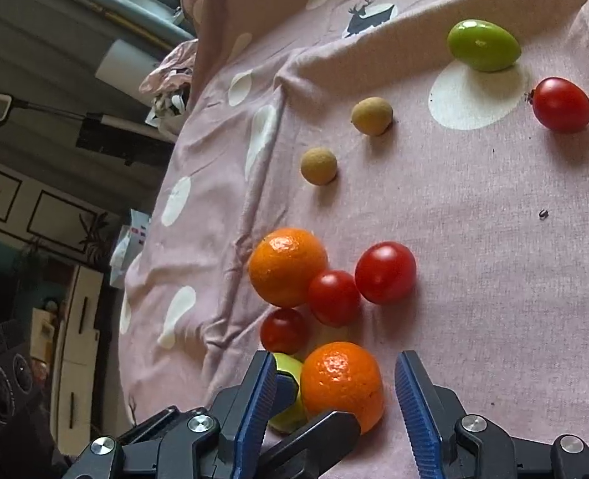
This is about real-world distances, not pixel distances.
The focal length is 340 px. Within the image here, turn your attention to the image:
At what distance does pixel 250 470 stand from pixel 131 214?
1.087 meters

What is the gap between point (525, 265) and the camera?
0.117 metres

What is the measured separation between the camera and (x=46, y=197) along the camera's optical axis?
6.101 ft

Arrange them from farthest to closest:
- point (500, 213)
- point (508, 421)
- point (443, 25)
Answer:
point (443, 25)
point (500, 213)
point (508, 421)

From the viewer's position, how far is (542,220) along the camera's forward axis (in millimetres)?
117

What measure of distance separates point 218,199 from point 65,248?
213.4 centimetres

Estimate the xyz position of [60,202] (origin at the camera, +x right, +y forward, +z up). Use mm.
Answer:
(-1602, 1929, 290)

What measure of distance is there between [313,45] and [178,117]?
0.426 meters

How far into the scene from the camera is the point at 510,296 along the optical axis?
117mm

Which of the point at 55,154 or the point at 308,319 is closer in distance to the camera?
the point at 308,319

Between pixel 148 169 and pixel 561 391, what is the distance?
2025 mm

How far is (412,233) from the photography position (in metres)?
0.167

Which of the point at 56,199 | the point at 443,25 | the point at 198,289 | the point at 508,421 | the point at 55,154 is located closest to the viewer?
the point at 508,421

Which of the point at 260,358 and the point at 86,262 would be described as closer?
the point at 260,358

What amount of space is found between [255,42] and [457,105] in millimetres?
420

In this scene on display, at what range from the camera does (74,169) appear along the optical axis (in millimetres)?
1776

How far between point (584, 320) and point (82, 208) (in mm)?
2511

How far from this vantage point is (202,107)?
19.74 inches

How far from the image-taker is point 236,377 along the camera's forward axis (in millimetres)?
196

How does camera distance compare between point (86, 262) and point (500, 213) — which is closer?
point (500, 213)

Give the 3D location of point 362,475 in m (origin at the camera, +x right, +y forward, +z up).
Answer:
(0.024, 0.105, -0.089)

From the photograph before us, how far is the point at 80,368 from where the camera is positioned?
1.634 m

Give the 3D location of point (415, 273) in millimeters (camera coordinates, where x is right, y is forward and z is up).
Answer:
(54, 146, -15)
